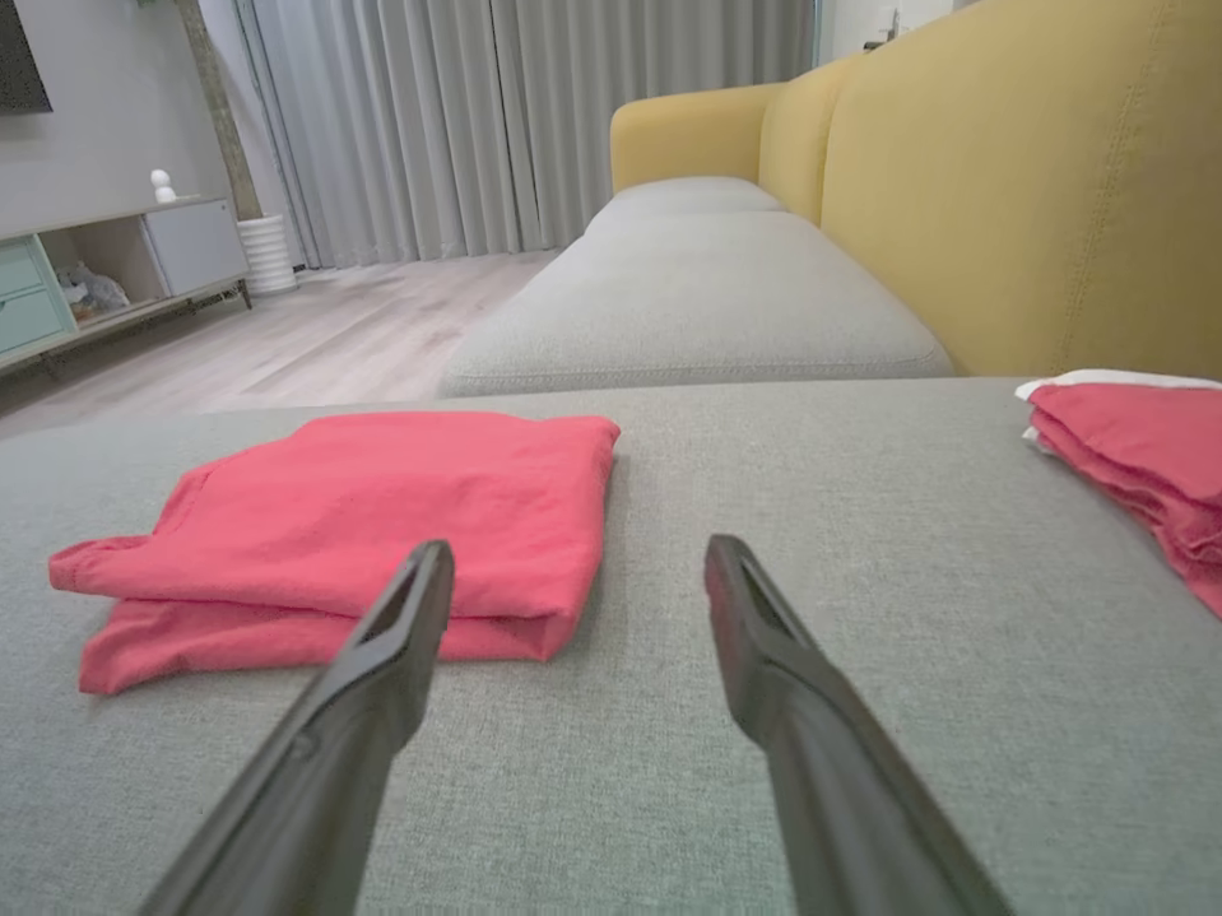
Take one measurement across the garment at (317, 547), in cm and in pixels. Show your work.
Physical size: about 22.5 cm
Opposite edges: (49, 568), (604, 525)
Apparent size = sqrt((604 - 49)^2 + (568 - 525)^2) = 557 px
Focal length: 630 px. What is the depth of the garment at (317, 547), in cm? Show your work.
Depth = focal length * physical size / apparent size = 630 * 22.5 / 557 = 25.4 cm
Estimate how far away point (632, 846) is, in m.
0.171
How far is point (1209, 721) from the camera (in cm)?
18.1
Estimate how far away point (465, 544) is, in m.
0.246
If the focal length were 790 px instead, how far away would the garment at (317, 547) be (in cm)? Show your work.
Depth = focal length * physical size / apparent size = 790 * 22.5 / 557 = 31.9 cm
